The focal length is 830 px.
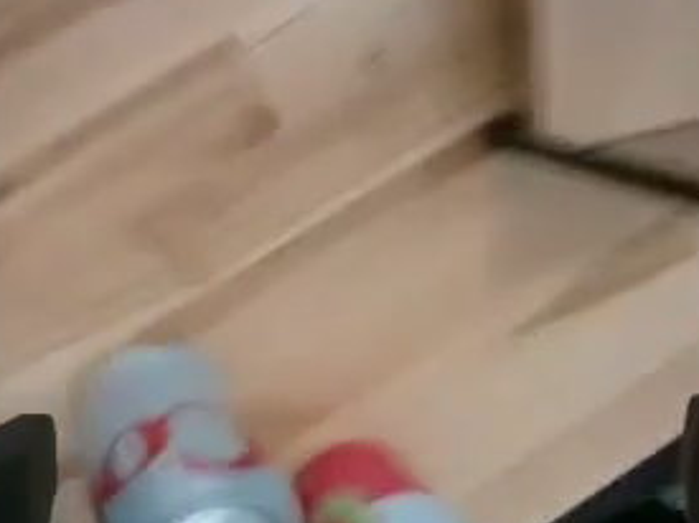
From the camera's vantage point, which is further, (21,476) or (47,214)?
(47,214)

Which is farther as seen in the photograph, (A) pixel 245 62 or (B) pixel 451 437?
(B) pixel 451 437

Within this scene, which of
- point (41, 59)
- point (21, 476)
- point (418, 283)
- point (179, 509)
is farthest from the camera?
point (418, 283)

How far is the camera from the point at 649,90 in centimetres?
35.6

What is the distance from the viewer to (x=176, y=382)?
308 mm

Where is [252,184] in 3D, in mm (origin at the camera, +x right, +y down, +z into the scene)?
(-41, -32, 344)

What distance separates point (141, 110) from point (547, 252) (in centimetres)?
20.8

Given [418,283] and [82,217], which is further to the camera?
[418,283]

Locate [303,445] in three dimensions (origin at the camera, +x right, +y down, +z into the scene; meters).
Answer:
(-0.023, 0.088, 0.388)

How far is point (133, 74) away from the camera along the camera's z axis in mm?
313

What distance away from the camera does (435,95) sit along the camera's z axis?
1.205ft

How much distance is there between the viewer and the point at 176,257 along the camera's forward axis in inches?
13.35

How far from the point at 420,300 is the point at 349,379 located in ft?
0.163

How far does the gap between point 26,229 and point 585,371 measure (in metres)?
0.292

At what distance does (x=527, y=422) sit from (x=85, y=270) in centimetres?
24.4

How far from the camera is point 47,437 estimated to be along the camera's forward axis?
9.6 cm

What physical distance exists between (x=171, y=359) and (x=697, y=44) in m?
0.252

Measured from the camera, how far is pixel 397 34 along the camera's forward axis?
13.87 inches

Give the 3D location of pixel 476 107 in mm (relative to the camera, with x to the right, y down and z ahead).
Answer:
(54, -67, 377)

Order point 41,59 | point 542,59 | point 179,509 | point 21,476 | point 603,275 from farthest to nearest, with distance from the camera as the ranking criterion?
point 603,275 → point 542,59 → point 41,59 → point 179,509 → point 21,476

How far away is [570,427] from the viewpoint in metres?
0.454

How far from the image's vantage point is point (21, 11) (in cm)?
29.1

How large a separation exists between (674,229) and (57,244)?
0.307 metres
